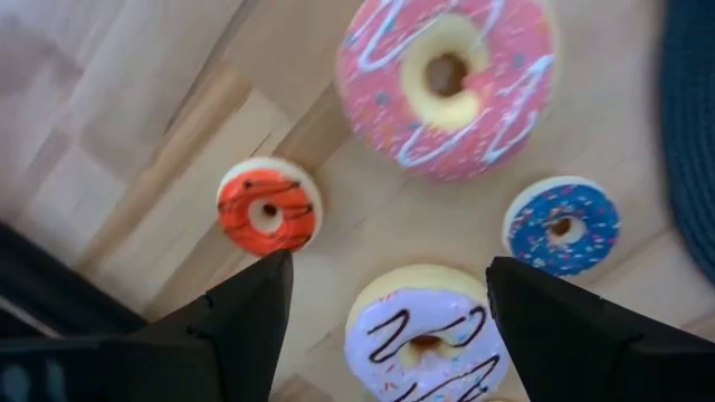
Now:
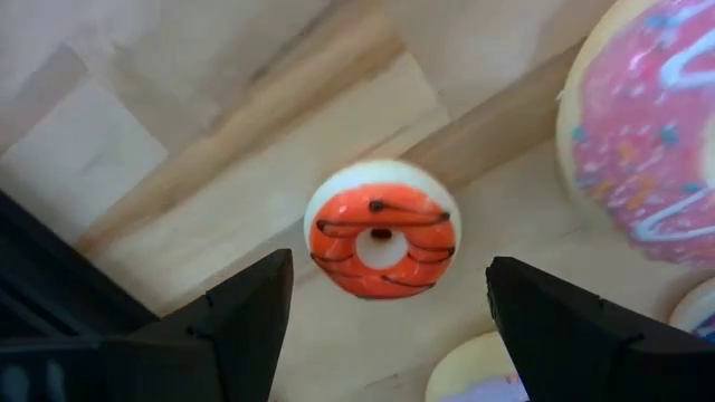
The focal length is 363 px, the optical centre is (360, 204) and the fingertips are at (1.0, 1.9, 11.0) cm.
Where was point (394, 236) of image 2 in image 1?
[277, 209]
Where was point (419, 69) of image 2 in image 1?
[264, 96]
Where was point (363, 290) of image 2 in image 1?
[260, 247]
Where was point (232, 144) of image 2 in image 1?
[166, 170]
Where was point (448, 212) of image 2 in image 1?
[298, 181]
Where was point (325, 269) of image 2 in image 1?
[232, 239]
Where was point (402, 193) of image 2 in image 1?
[262, 174]
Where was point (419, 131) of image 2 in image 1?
[278, 135]
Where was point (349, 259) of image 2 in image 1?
[244, 227]
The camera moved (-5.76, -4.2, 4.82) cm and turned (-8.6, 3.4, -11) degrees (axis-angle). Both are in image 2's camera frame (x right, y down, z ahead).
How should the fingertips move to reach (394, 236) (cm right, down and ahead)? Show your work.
Same point in image 1: (277, 209)
Lens distortion: small
Without the rotation = (277, 209) rotated by (8.6, -3.4, 11) degrees = (259, 136)
Parallax in x = 259 − 394 = -135 px
Pixels from centre = 259 − 360 = -101 px
Depth = (focal length × move right − pixels from centre × move ahead) ÷ parallax = (363 × (-5.76) − (-101) × 4.82) ÷ (-135) = (-2090.88 − (-486.82)) ÷ (-135) = -1604.06 ÷ (-135) = 11.9 cm
Right of the camera = (x − centre x) × depth ÷ focal length = (394 − 360) × 11.9 ÷ 363 = 1.1 cm
Down from the camera = (y − centre y) × depth ÷ focal length = (236 − 204) × 11.9 ÷ 363 = 1.0 cm
Offset = (right, down, depth) − fingertips = (1.1, 1.0, 11.9) − (1.0, 1.9, 11.0) = (0.1, -0.9, 0.9) cm
Between the fingers? maybe
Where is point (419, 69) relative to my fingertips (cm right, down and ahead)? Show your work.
Same point in image 1: (264, 96)
Lens distortion: small
Without the rotation = (264, 96) rotated by (8.6, -3.4, 11) degrees = (264, 11)
Parallax in x = 264 − 419 = -155 px
Pixels from centre = 264 − 360 = -96 px
Depth = (focal length × move right − pixels from centre × move ahead) ÷ parallax = (363 × (-5.76) − (-96) × 4.82) ÷ (-155) = (-2090.88 − (-462.72)) ÷ (-155) = -1628.16 ÷ (-155) = 10.5 cm
Right of the camera = (x − centre x) × depth ÷ focal length = (419 − 360) × 10.5 ÷ 363 = 1.7 cm
Down from the camera = (y − centre y) × depth ÷ focal length = (69 − 204) × 10.5 ÷ 363 = -3.9 cm
Offset = (right, down, depth) − fingertips = (1.7, -3.9, 10.5) − (1.0, 1.9, 11.0) = (0.7, -5.8, -0.5) cm
Between the fingers? no
